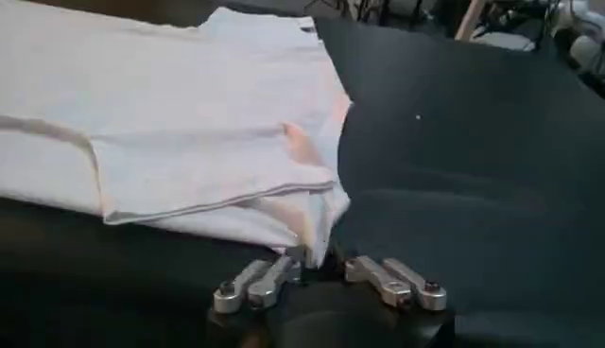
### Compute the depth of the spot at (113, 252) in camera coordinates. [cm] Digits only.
21.0

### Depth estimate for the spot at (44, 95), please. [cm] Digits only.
32.3

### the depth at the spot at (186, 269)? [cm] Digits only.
20.6

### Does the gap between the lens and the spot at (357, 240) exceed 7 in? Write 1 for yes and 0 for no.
1

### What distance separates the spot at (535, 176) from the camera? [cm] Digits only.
32.1

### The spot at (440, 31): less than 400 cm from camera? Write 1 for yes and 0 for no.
1

